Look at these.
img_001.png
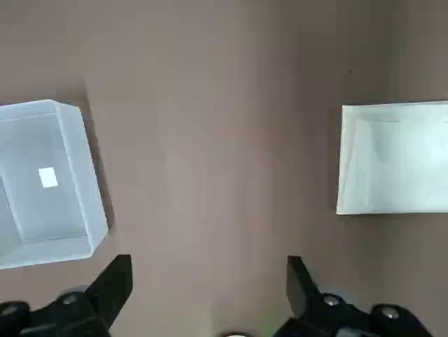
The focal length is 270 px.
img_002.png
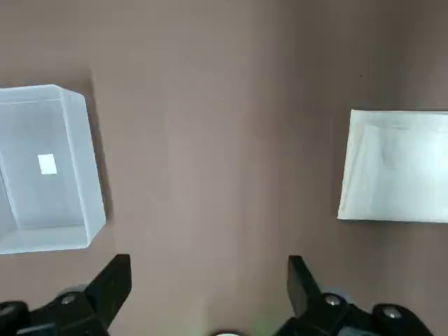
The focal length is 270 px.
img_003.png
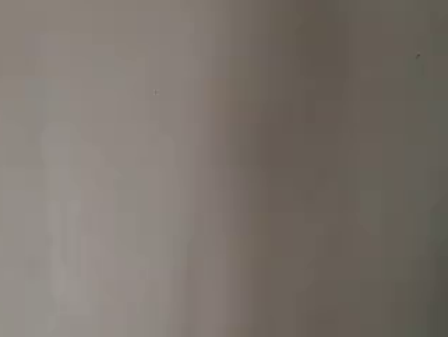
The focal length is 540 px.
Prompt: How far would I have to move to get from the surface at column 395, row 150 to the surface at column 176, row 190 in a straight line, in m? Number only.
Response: 0.256

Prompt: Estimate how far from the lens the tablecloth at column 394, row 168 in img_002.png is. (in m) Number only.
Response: 0.607

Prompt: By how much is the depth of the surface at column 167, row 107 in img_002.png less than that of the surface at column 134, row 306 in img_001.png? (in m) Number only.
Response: 0.109

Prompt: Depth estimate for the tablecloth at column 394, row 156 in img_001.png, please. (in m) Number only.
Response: 0.611

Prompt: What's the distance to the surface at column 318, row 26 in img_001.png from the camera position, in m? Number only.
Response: 0.563

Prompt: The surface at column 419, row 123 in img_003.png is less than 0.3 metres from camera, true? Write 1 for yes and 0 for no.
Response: 0

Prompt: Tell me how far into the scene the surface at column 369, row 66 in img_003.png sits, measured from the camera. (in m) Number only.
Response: 0.638

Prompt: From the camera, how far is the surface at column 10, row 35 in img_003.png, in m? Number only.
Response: 0.589

